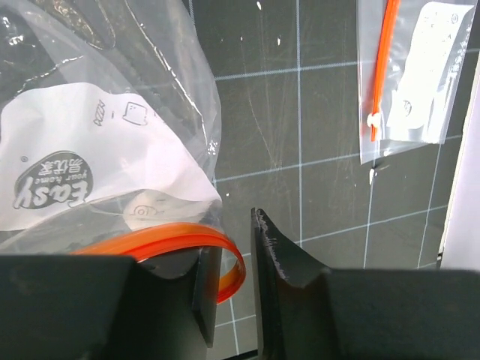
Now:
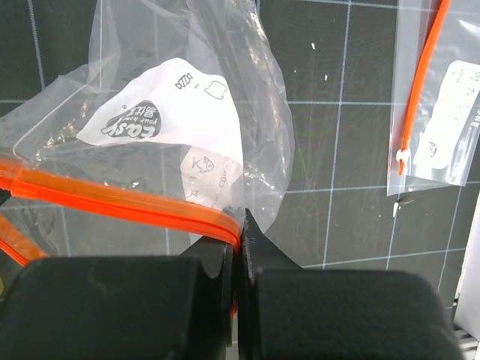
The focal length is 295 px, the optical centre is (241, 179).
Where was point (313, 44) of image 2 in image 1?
[258, 3]
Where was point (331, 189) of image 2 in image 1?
[300, 164]
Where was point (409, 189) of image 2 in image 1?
[385, 153]
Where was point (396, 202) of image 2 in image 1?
[371, 169]
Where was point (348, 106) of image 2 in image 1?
[308, 71]
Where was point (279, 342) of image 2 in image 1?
on the gripper
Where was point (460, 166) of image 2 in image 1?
[438, 123]
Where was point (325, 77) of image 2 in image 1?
[278, 41]
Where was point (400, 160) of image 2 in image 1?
[371, 125]
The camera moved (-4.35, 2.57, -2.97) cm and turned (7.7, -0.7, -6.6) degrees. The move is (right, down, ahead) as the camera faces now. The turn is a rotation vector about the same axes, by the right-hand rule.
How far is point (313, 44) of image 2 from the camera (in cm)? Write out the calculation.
Match in image 1: (258, 3)
Lens distortion: small
With the camera's turn undone = (258, 3) rotated by (-7.7, 0.7, 6.6) degrees = (277, 56)
Shift in x = 277 - 313 = -36 px
Pixels from centre = 277 - 241 = 36 px
Depth = (focal length · move right - pixels from centre · move ahead) / shift = (295 · (-4.35) - 36 · (-2.97)) / (-36) = (-1283.25 - (-106.92)) / (-36) = -1176.33 / (-36) = 32.7 cm
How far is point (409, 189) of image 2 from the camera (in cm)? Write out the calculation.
Match in image 1: (385, 153)
Lens distortion: small
With the camera's turn undone = (385, 153) rotated by (-7.7, 0.7, 6.6) degrees = (389, 210)
Shift in y = 210 - 189 = 21 px
Pixels from centre = 210 - 179 = 31 px
Depth = (focal length · move down - pixels from centre · move ahead) / shift = (295 · 2.57 - 31 · (-2.97)) / 21 = (758.15 - (-92.07)) / 21 = 850.22 / 21 = 40.5 cm
